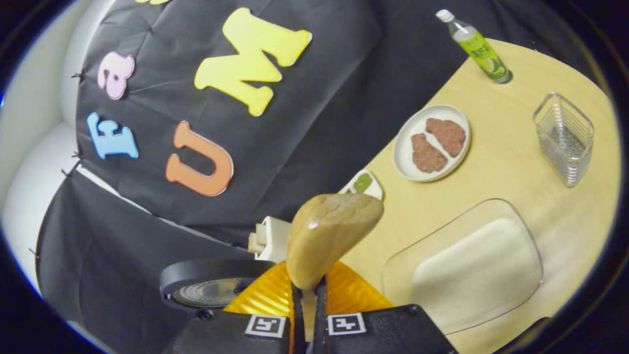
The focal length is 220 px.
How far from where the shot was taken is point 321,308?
7.9cm

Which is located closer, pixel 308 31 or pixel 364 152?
pixel 308 31

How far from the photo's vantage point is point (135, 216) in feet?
2.513

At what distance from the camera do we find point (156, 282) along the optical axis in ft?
2.687

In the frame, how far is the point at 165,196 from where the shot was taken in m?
0.755

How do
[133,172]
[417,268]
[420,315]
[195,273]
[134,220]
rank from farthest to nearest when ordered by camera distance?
[134,220] → [133,172] → [417,268] → [195,273] → [420,315]

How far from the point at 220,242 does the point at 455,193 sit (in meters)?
0.950

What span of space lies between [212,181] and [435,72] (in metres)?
0.927

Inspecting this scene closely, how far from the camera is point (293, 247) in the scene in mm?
92

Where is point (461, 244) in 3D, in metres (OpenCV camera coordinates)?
(0.239, 0.124, 0.265)

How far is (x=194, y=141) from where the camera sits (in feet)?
2.216

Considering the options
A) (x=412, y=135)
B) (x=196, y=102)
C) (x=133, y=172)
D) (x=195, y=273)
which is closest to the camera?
(x=195, y=273)

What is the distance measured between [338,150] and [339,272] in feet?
2.069

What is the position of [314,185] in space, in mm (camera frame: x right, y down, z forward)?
(-1, 38, 790)

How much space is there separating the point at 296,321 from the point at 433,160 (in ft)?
1.458

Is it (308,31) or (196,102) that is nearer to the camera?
(308,31)

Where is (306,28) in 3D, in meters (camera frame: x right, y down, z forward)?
(-0.017, -0.506, 0.488)

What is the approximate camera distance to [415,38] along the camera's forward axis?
46.9cm

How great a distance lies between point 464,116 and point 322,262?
450 mm

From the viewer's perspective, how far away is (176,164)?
0.707 meters

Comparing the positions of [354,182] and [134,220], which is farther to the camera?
[134,220]

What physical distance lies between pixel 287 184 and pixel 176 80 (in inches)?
24.12

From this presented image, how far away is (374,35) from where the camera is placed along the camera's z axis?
1.589ft
